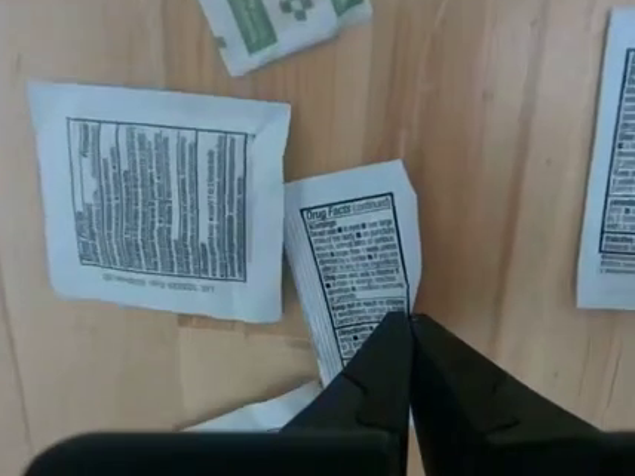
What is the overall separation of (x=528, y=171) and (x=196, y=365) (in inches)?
3.48

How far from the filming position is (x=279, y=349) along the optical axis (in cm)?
11.5

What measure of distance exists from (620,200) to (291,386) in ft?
0.278

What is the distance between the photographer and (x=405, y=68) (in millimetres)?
95

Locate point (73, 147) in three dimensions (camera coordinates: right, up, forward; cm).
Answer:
(-5.2, 1.9, 10.9)

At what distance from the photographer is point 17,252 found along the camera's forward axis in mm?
118

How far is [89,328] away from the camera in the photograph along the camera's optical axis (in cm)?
12.1

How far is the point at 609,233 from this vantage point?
0.319 ft

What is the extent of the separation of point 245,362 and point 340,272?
0.110ft

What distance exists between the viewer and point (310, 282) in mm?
108

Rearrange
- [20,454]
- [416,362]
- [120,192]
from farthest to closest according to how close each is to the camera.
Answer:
[20,454] > [120,192] > [416,362]

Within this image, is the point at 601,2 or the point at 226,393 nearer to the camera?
the point at 601,2

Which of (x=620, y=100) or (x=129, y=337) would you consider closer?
(x=620, y=100)

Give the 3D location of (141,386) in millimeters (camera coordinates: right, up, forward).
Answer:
(-43, -37, 123)

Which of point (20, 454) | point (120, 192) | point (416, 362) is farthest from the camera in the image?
point (20, 454)

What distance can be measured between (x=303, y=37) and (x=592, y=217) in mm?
70

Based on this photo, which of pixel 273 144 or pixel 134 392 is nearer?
pixel 273 144

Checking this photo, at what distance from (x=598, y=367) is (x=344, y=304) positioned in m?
0.061

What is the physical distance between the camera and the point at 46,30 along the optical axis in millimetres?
104

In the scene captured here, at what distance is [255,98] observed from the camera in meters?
0.101

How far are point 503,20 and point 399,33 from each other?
2.0 cm

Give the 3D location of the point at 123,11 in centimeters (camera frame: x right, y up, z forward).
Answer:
(-3.8, 4.5, 10.0)

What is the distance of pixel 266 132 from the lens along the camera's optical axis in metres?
0.101
